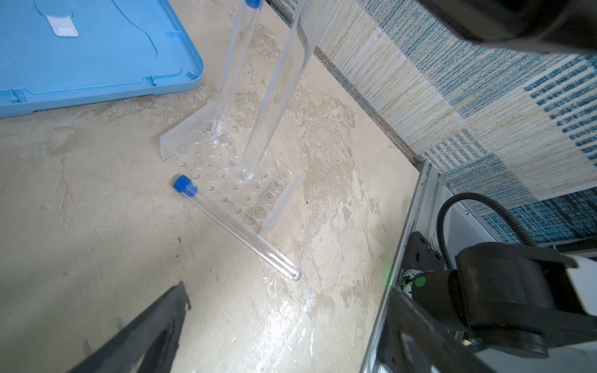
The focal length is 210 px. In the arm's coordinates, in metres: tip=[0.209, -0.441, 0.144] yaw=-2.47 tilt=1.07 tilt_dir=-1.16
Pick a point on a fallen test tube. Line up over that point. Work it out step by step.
Fallen test tube: at (239, 229)
Where the gripper would land: (225, 310)
Offset right in the image ≈ 0.004 m
Offset up in the image ≈ 0.071 m
Image right, in the arm's axes = (cos(yaw), sin(yaw)) = (cos(-2.47), sin(-2.47)) = (-0.783, -0.622)
Image up, in the arm's axes = (-sin(yaw), cos(yaw)) = (0.622, -0.783)
Move = offset right · image right + offset up · image up = 0.004 · (-0.783, -0.622) + 0.071 · (0.622, -0.783) = (0.041, -0.058) m
New position = tip + move = (0.209, -0.441) + (0.041, -0.058) = (0.250, -0.499) m
Distance to move = √(0.041² + (-0.058)²) = 0.071 m
Lined up before moving (within 0.02 m)? 0.071 ≥ 0.02, so no
